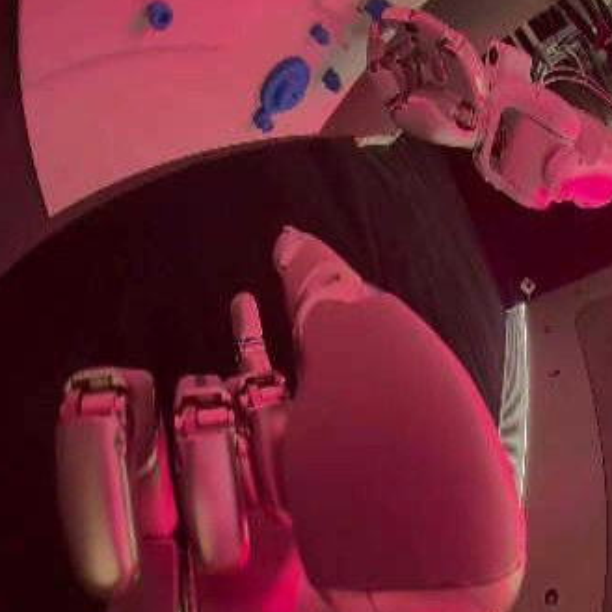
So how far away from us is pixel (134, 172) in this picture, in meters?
Approximately 0.200 m
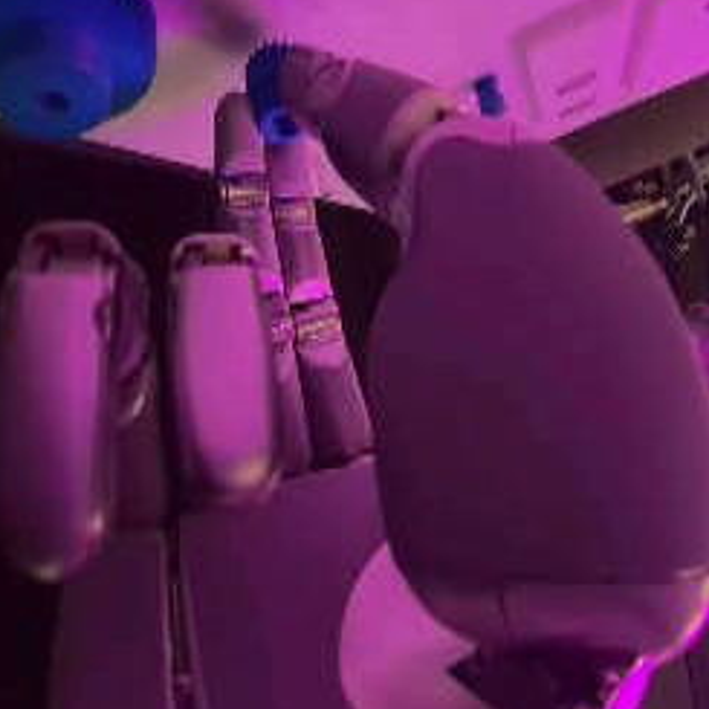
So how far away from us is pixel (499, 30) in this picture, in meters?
Approximately 0.125 m
